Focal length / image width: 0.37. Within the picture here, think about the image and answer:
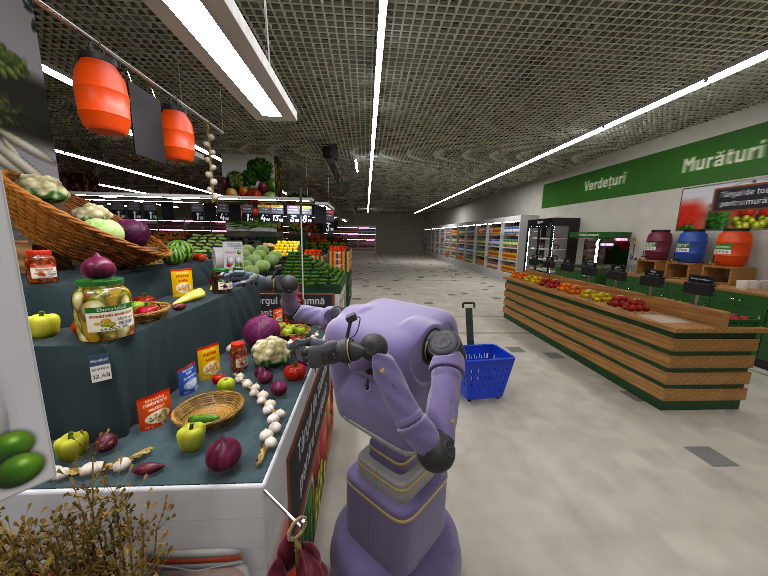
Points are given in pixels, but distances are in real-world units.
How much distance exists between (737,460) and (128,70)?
6745 millimetres

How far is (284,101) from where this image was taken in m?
1.469

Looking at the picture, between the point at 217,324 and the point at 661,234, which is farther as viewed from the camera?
the point at 661,234

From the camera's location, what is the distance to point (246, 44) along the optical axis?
1.029m

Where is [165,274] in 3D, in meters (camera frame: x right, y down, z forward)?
(-1.070, -0.066, 1.496)

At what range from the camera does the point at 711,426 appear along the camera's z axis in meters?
2.453

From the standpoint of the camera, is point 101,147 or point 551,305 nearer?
point 551,305

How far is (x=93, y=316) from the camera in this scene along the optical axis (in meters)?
0.838

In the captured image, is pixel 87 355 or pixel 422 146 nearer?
pixel 87 355

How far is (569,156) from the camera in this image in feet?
22.845

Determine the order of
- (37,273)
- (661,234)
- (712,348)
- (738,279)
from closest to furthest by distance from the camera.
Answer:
(37,273)
(712,348)
(738,279)
(661,234)

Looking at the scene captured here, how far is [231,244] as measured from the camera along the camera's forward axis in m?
2.748

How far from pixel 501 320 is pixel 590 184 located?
4.480m

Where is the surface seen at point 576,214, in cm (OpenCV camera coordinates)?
(486.1, -185.6, 771.3)

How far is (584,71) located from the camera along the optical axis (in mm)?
3406

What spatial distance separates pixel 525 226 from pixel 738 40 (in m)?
6.560

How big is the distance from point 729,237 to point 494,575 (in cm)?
544.5

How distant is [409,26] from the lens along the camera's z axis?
2901mm

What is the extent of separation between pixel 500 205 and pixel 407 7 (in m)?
10.580

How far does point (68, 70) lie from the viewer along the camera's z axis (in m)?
3.595

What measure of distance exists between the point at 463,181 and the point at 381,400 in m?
10.443

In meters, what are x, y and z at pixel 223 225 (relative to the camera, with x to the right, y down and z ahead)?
(-8.239, -3.208, 15.680)

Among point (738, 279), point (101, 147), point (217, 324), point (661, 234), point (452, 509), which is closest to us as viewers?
point (217, 324)
